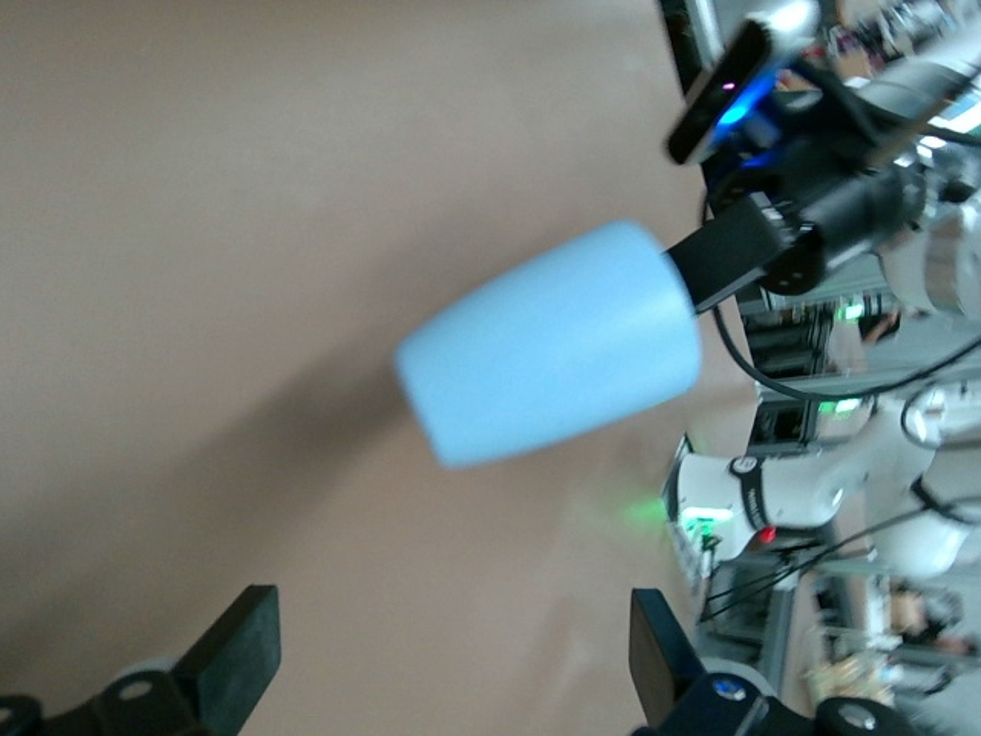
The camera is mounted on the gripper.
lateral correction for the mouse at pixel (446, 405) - Not in the image.
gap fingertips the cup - 0.119 m.
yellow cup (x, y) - Yellow cup not found.
